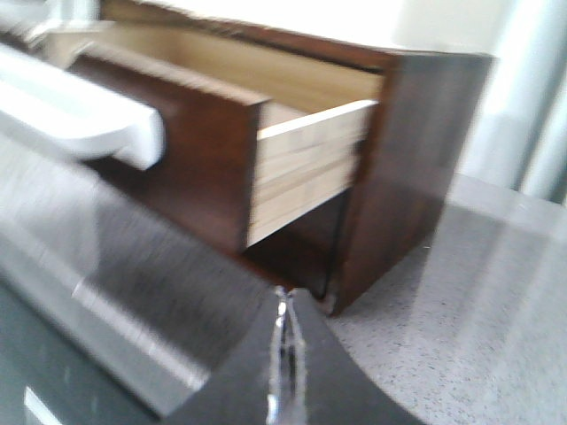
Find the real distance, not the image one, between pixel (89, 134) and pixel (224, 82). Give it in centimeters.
27.9
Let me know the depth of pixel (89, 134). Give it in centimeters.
21.7
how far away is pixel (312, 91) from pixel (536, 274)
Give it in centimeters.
31.6
